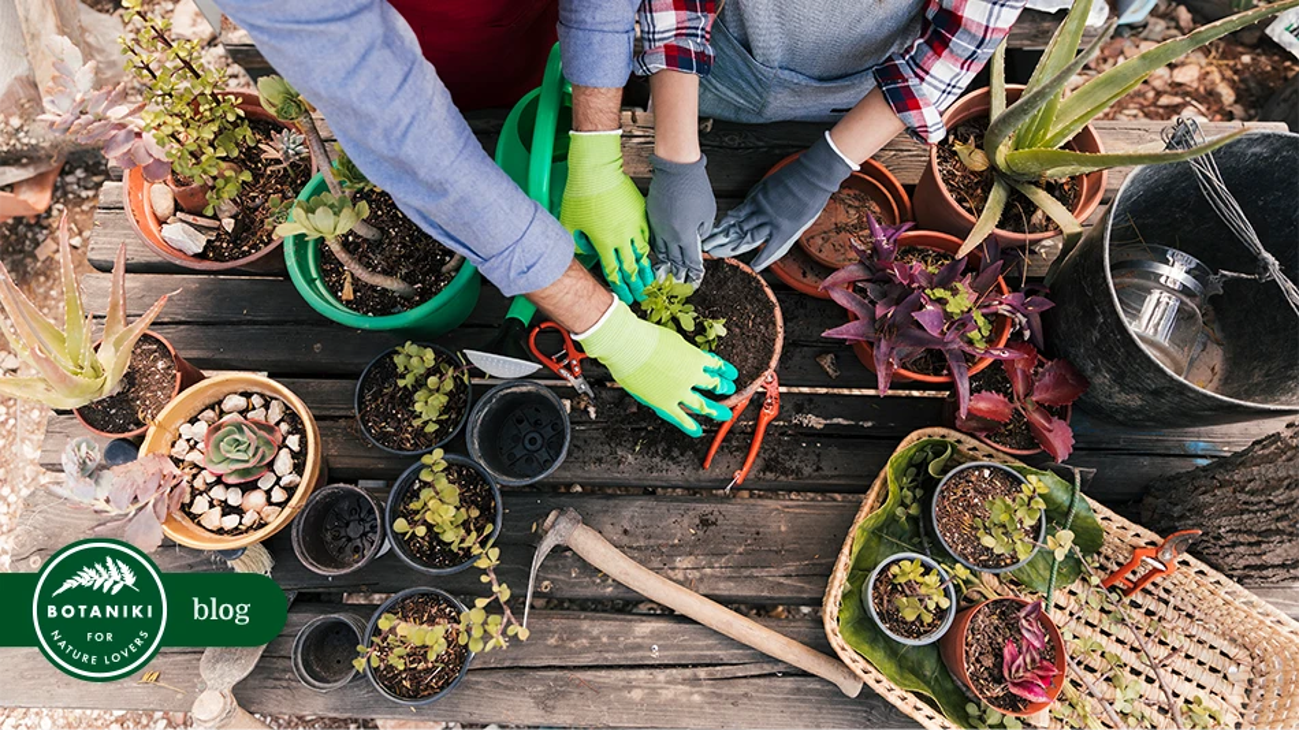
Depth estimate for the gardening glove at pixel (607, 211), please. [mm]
872
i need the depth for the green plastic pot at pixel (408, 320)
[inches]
33.6
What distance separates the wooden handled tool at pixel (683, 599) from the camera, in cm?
87.5
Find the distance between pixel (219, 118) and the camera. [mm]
844
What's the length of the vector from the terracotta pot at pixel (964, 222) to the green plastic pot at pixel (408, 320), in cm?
59.5
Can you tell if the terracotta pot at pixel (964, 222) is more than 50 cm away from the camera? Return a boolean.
True
